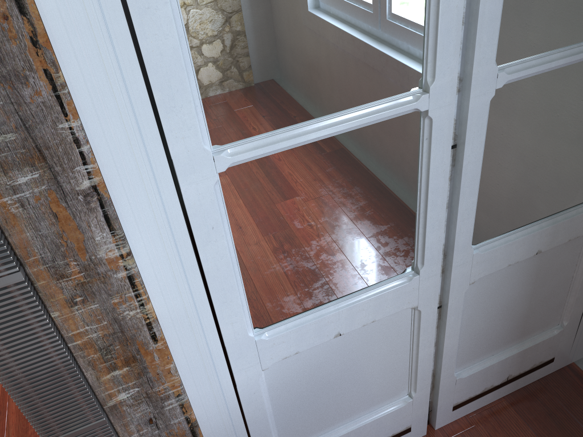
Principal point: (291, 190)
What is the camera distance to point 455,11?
32.6 inches

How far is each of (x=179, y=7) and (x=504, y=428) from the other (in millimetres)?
1567

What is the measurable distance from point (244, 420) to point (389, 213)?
0.60 metres

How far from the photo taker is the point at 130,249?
82 centimetres

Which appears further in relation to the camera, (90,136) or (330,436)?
(330,436)

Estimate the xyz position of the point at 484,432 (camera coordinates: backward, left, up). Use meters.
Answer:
(-1.57, -0.60, -0.76)

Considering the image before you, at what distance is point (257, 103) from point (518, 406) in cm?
142

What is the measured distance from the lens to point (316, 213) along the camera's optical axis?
96 cm

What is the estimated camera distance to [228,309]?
3.20ft

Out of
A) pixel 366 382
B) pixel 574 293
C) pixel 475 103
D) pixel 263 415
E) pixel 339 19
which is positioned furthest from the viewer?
pixel 574 293

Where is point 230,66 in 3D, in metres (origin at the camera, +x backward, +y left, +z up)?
(-0.75, 0.09, 0.18)

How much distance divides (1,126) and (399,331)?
100cm

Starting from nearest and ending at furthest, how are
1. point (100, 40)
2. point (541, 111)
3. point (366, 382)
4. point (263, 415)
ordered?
point (100, 40) < point (541, 111) < point (263, 415) < point (366, 382)

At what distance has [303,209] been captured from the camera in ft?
3.08

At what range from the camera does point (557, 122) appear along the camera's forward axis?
109cm

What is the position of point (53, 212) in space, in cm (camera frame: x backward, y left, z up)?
(-73, 35, -3)

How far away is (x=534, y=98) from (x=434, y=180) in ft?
0.87

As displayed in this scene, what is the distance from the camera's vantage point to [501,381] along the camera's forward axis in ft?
5.24

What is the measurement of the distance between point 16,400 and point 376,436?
1.00 m

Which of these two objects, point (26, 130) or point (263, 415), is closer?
point (26, 130)

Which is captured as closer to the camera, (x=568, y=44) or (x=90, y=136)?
(x=90, y=136)

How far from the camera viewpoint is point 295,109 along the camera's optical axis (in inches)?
32.5

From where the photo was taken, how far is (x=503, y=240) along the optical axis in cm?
122
